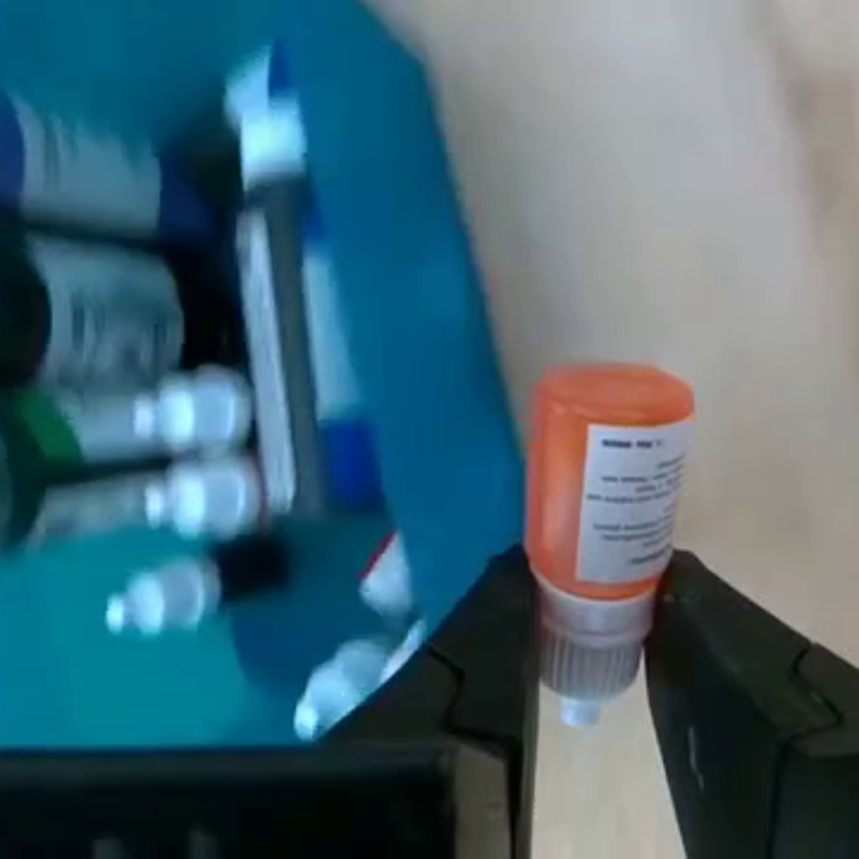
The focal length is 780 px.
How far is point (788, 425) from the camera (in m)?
0.17
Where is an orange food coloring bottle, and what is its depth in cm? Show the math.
Location: (612, 416)
Edge pixels: (526, 532), (670, 554)
Apparent span = √((670 - 526)² + (554 - 532)²) = 146 px
Actual span ≈ 1.8 cm
Distance = focal length × actual span / apparent span = 780 × 1.8 / 146 = 9.6 cm
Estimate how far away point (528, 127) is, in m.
0.18
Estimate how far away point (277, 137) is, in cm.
17.1
